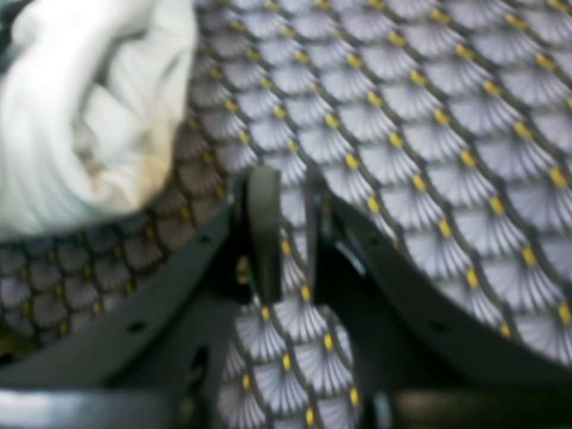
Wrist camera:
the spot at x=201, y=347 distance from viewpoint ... 7.3 cm.
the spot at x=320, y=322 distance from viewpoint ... 17.7 cm.
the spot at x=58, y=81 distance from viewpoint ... 18.1 cm.
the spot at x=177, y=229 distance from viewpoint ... 21.3 cm.
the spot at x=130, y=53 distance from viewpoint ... 20.2 cm.
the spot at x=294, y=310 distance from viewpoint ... 18.2 cm.
